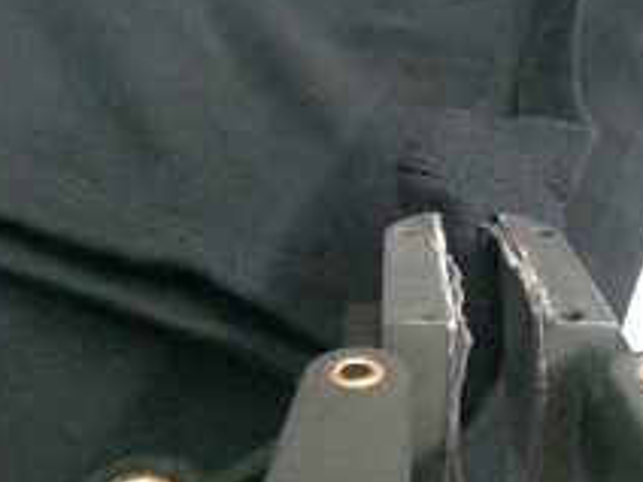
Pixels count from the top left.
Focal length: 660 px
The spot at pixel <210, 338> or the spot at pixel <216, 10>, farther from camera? the spot at pixel <216, 10>
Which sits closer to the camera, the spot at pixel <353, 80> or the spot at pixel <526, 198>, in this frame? the spot at pixel <526, 198>
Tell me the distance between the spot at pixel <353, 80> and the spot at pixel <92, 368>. 113 millimeters
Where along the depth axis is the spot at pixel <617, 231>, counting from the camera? 200 millimeters
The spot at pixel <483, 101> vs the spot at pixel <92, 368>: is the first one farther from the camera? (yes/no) yes
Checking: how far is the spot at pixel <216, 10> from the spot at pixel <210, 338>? 109 millimeters
